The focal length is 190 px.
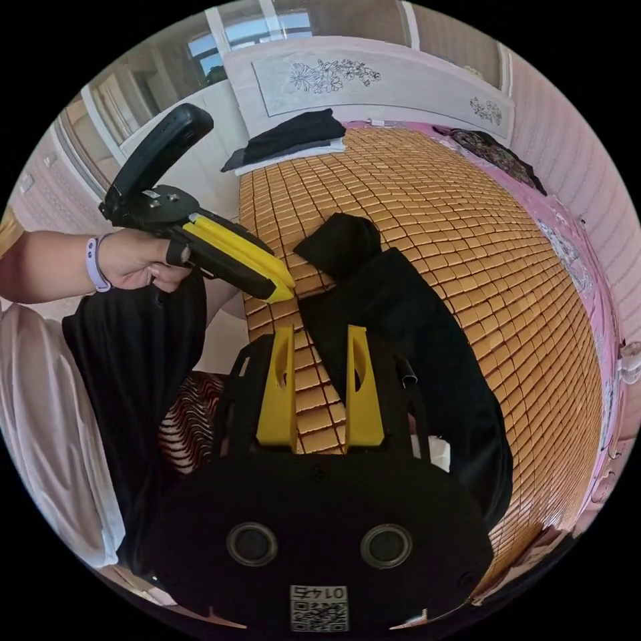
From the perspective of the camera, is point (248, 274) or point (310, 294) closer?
point (248, 274)

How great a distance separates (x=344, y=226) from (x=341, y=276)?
0.286 feet

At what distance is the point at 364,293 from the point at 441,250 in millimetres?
132

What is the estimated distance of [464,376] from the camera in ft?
0.513

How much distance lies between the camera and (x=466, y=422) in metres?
0.141

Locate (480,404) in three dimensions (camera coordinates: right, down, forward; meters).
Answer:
(0.165, 0.081, 0.144)

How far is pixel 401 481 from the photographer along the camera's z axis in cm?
4.0

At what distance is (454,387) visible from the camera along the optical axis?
0.507 ft

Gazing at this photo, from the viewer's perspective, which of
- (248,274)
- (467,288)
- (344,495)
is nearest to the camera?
(344,495)

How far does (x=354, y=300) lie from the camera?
205 mm

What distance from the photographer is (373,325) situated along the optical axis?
0.194 m

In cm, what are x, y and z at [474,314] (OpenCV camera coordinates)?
(18.0, -1.5, 17.9)

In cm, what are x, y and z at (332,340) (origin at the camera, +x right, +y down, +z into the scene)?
(1.0, 1.4, 19.3)

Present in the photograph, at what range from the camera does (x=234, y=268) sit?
4.57 inches

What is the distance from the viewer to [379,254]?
21.7 centimetres

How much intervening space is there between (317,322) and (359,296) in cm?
5.5

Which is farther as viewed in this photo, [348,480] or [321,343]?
[321,343]

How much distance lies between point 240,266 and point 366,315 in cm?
13.4

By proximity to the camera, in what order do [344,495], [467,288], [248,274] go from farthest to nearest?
[467,288] > [248,274] > [344,495]

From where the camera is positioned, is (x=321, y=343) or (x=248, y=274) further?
(x=321, y=343)

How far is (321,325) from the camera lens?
20.1 cm

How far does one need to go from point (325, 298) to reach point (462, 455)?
22.8cm

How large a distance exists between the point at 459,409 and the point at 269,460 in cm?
18.7
